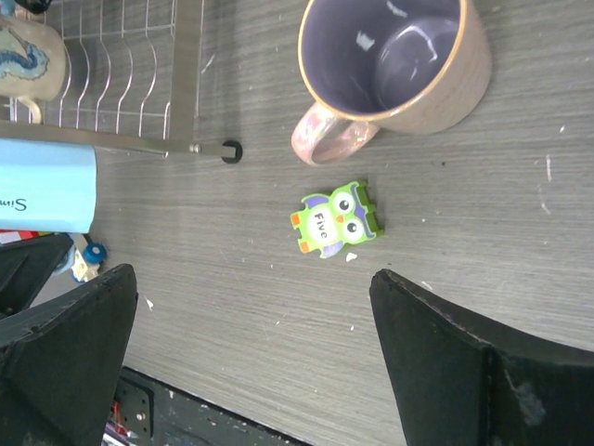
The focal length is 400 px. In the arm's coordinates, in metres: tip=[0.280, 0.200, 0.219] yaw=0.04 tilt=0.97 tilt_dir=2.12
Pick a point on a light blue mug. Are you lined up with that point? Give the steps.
Light blue mug: at (4, 183)
Spot straight below the gripper: (407, 236)
Error right in the image ≈ -0.238 m
Error up in the image ≈ 0.040 m
Image right, in the arm's axes = (cos(yaw), sin(yaw)) = (cos(0.04), sin(0.04)) = (0.999, 0.040)
Image up, in the arm's axes = (-sin(yaw), cos(yaw)) = (-0.040, 0.999)
Move = error right × image right + error up × image up = -0.238 × (0.999, 0.040) + 0.040 × (-0.040, 0.999) = (-0.239, 0.030) m
New position = tip + move = (0.280, 0.200) + (-0.239, 0.030) = (0.041, 0.230) m
Length of the move = √((-0.239)² + 0.030²) = 0.241 m
Lined up (within 0.02 m)? 0.241 ≥ 0.02, so no
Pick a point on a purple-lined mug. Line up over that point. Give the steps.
Purple-lined mug: at (394, 59)
Spot straight below the gripper: (407, 236)
Error right in the image ≈ -0.010 m
Error up in the image ≈ 0.134 m
Image right, in the arm's axes = (cos(yaw), sin(yaw)) = (cos(0.04), sin(0.04)) = (0.999, 0.040)
Image up, in the arm's axes = (-sin(yaw), cos(yaw)) = (-0.040, 0.999)
Move = error right × image right + error up × image up = -0.010 × (0.999, 0.040) + 0.134 × (-0.040, 0.999) = (-0.015, 0.133) m
New position = tip + move = (0.280, 0.200) + (-0.015, 0.133) = (0.265, 0.333) m
Length of the move = √((-0.015)² + 0.133²) = 0.134 m
Lined up before the move (within 0.02 m)? 0.134 ≥ 0.02, so no
